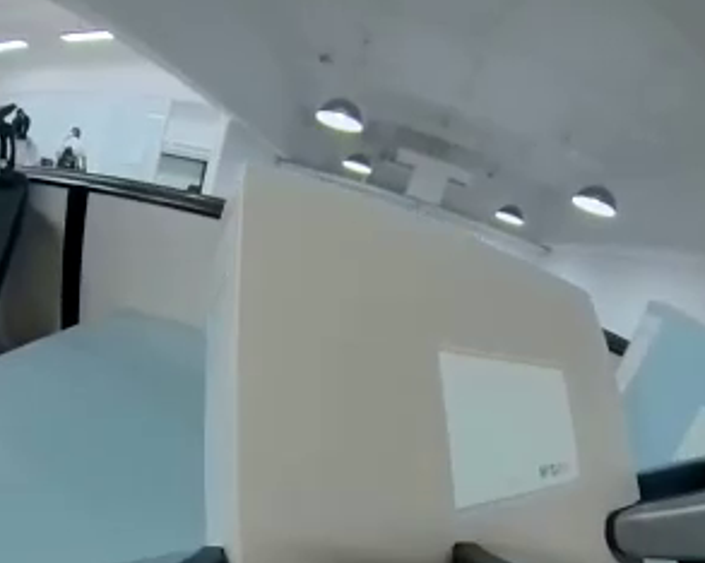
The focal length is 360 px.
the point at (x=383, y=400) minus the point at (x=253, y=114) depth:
-4979 mm
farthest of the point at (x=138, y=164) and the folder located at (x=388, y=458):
The point at (x=138, y=164)
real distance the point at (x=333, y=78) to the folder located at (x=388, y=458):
5773 mm
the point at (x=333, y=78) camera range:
5045 mm
